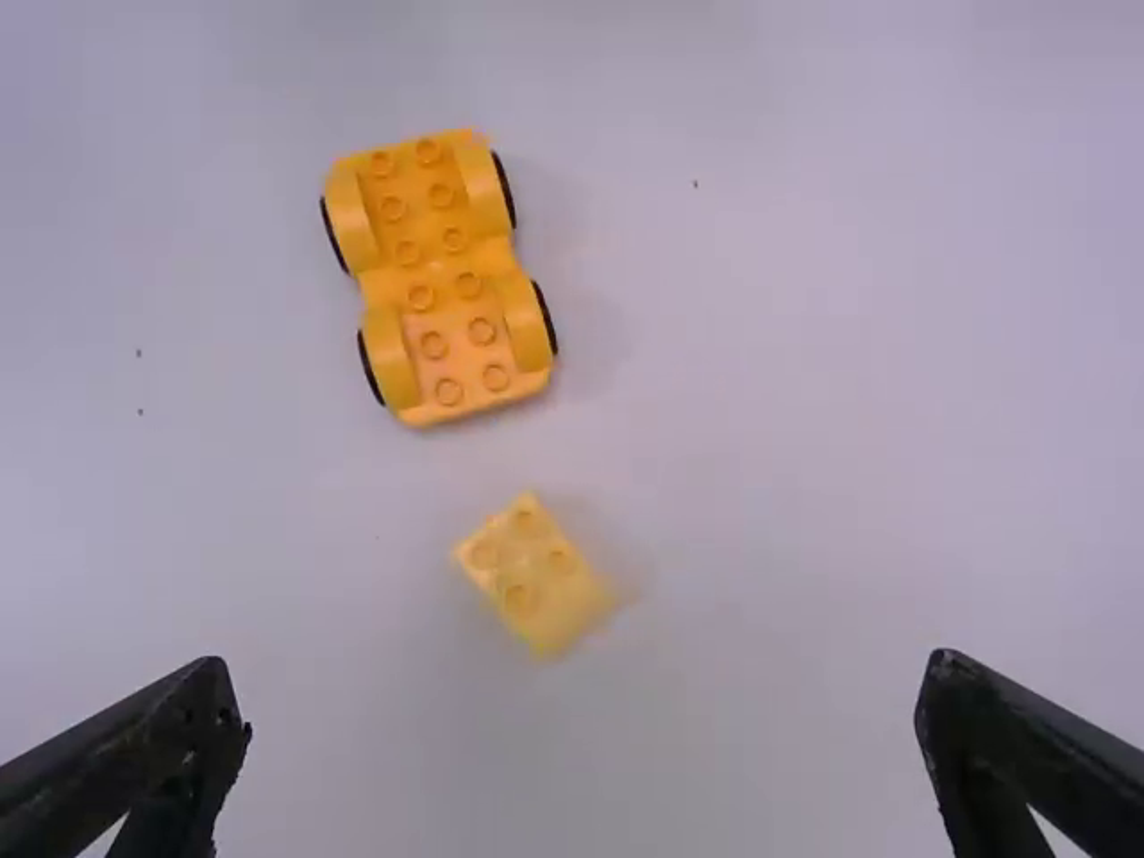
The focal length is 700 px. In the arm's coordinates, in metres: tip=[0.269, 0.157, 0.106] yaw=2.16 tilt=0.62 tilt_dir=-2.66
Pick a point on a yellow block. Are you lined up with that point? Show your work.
Yellow block: at (537, 574)
Where the gripper would land if it went straight down: (550, 616)
Offset right in the image ≈ -0.004 m
Offset up in the image ≈ 0.012 m
Image right, in the arm's axes = (cos(yaw), sin(yaw)) = (cos(2.16), sin(2.16)) = (-0.556, 0.831)
Image up, in the arm's axes = (-sin(yaw), cos(yaw)) = (-0.831, -0.556)
Move = offset right × image right + offset up × image up = -0.004 × (-0.556, 0.831) + 0.012 × (-0.831, -0.556) = (-0.008, -0.010) m
New position = tip + move = (0.269, 0.157) + (-0.008, -0.010) = (0.261, 0.147) m
Distance to move = √((-0.008)² + (-0.010)²) = 0.013 m
Lined up (within 0.02 m)? 0.013 < 0.02, so yes
